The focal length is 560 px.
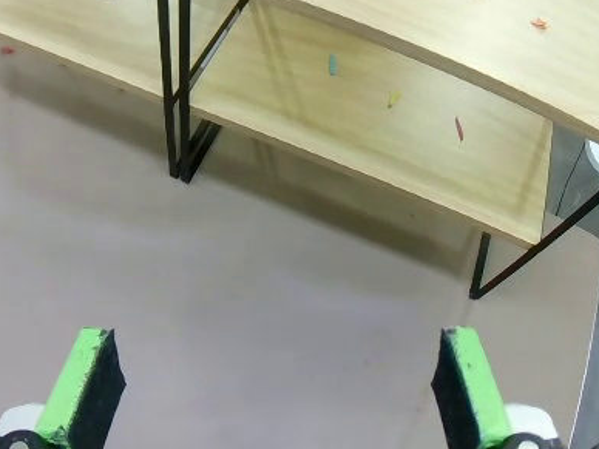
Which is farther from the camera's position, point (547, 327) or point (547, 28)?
point (547, 327)

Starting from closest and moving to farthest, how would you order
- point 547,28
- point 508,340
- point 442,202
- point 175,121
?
point 547,28 < point 442,202 < point 175,121 < point 508,340

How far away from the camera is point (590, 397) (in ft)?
5.13

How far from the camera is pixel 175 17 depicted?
0.59 m

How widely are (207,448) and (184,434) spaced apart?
1.15 inches

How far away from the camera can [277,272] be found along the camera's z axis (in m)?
0.66

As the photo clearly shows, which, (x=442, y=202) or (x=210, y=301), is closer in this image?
(x=442, y=202)

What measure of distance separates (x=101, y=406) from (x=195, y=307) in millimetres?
519

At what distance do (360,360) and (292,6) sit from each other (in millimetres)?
407

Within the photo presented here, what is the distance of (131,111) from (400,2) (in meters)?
0.44

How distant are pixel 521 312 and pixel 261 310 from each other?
341mm

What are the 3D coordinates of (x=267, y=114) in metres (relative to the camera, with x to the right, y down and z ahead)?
(-0.032, -0.112, 0.559)

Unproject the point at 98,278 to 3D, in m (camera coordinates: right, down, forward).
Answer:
(-0.234, 0.065, 0.619)

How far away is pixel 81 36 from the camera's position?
565 millimetres

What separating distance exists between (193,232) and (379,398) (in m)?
0.29

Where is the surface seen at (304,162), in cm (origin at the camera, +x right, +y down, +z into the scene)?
(0.7, -8.1, 73.3)

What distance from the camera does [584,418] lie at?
1.53m

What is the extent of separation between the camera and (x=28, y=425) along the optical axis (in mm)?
95

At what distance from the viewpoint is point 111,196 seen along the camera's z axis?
0.66 metres

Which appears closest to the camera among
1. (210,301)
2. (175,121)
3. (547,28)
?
(547,28)

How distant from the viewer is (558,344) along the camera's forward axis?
68.2 cm

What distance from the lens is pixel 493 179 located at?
57.2 cm

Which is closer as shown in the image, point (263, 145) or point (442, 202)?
point (442, 202)
